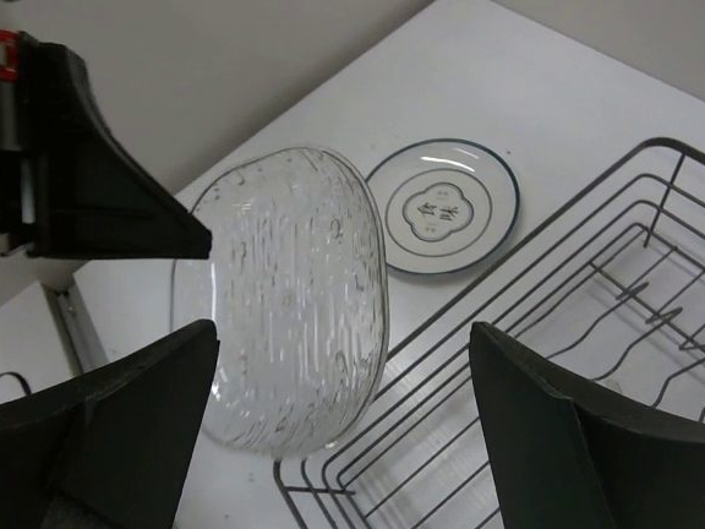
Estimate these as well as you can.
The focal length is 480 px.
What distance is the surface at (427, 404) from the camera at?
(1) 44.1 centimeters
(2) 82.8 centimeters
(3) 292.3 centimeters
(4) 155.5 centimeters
1
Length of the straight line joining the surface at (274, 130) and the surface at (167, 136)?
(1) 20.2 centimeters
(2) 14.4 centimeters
2
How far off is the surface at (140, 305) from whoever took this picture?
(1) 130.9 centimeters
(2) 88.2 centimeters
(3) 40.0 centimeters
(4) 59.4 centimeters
4
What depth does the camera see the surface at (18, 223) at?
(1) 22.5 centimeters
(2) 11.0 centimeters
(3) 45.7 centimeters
1
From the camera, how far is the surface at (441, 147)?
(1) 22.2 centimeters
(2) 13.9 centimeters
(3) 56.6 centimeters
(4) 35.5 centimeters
3
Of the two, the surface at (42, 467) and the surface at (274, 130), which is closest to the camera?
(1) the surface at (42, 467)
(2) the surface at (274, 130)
1
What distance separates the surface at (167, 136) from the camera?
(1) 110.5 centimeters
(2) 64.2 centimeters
2
